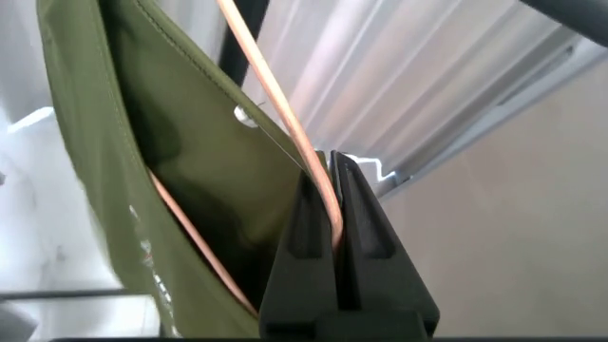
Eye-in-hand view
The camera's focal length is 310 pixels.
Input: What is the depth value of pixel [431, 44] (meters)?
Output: 1.005 m
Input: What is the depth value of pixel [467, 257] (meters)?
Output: 1.070 m
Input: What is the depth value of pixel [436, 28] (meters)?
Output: 0.953 m
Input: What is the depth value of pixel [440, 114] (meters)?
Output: 1.344 m
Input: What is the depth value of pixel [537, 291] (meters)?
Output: 0.870 m
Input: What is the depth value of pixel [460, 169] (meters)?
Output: 1.139 m
